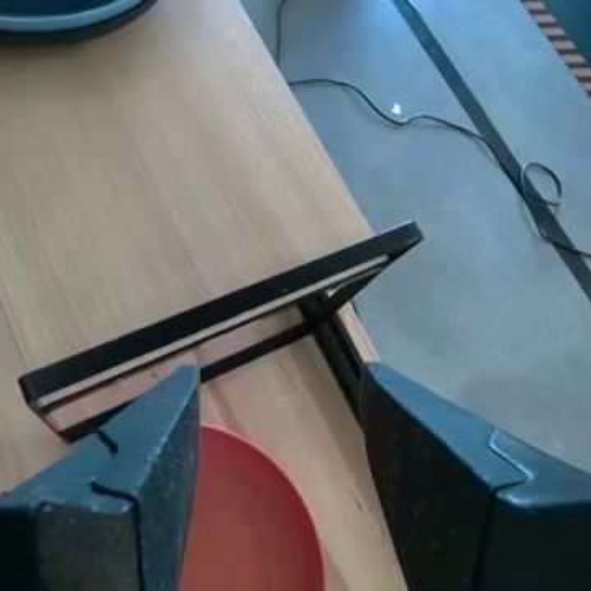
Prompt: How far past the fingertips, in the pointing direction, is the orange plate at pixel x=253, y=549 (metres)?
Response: 0.183

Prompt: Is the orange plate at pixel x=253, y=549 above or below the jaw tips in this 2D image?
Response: below

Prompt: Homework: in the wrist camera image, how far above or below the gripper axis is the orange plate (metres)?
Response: down 0.233

